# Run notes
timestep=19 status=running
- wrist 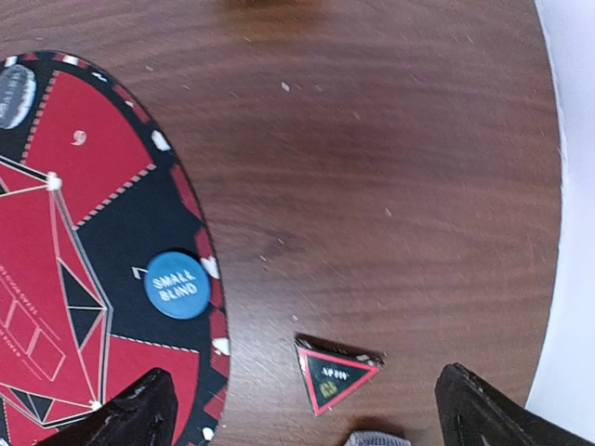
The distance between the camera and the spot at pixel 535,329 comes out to 22.5 cm.
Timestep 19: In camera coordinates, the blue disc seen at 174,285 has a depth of 20.6 cm.
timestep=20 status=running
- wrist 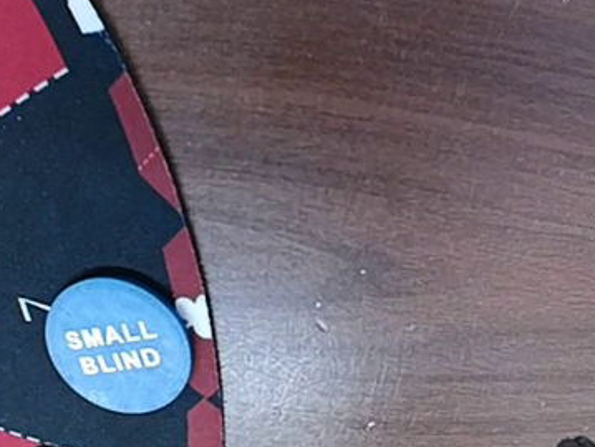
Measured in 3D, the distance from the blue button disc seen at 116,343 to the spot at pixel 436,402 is 10.5 cm.
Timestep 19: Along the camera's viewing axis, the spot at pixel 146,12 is 19.9 cm out.
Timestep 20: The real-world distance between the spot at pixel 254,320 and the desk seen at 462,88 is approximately 9.2 cm.
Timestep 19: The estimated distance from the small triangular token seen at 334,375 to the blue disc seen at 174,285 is 13.0 cm.
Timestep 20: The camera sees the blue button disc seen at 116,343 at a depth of 16.7 cm.
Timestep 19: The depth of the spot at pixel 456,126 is 21.2 cm.
